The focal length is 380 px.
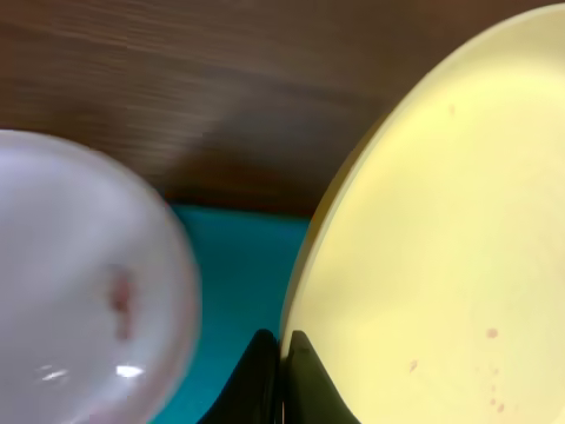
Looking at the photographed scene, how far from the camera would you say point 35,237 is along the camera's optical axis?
202mm

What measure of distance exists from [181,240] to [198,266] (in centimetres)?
3.1

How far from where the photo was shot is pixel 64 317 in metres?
0.215

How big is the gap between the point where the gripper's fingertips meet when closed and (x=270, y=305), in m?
0.173

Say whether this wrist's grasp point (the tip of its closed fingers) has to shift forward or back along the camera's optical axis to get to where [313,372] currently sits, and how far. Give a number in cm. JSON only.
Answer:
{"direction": "back", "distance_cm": 2.5}

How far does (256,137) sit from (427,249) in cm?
16.9

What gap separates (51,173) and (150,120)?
0.228 ft

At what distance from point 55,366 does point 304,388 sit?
0.210 meters

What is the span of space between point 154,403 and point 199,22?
238 mm

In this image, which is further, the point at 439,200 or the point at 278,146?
the point at 278,146

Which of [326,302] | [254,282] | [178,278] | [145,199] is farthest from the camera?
[254,282]

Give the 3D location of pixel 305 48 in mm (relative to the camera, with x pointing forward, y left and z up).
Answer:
(272, -16, 116)

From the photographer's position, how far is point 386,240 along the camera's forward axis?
0.110m

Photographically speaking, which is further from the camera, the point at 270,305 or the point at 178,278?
the point at 270,305

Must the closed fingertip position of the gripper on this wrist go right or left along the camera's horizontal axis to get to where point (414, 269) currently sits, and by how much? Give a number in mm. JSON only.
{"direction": "right", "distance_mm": 42}

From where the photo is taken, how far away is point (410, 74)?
30.3cm

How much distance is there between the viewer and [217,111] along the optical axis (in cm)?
25.1

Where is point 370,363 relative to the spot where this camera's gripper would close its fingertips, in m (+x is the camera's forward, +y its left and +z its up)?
(0.018, -0.027, -0.011)

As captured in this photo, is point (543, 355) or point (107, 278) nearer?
point (543, 355)

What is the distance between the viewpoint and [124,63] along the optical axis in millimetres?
231

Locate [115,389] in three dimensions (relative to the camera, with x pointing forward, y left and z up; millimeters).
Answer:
(227, 100, -107)

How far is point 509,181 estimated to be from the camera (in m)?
0.123

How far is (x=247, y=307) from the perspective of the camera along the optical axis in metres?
0.259

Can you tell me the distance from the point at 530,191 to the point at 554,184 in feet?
0.038

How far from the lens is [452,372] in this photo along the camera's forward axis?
0.418ft

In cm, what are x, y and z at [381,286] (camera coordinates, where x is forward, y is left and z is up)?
(11.2, -2.9, -2.2)

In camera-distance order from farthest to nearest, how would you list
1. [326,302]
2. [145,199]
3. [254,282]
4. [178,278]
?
[254,282], [178,278], [145,199], [326,302]
